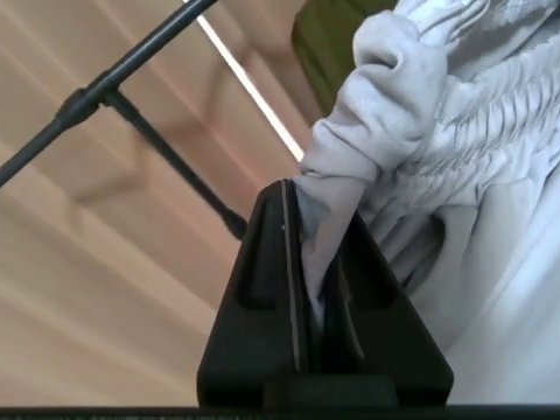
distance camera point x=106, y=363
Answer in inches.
From the lens, point x=106, y=363 is about 37.3 inches away.

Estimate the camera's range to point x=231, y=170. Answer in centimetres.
Seen from the camera, point x=231, y=170 lies at a depth of 83.9 centimetres.

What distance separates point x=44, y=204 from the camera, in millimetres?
Seen from the camera, point x=44, y=204 lies at a depth of 725 millimetres.

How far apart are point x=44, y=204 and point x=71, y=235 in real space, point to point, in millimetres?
The distance from point x=44, y=204 to point x=71, y=235 is 87 millimetres.

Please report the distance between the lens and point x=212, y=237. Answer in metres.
The distance from the camera to point x=212, y=237 is 0.927 metres.

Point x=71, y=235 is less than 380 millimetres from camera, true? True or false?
False.

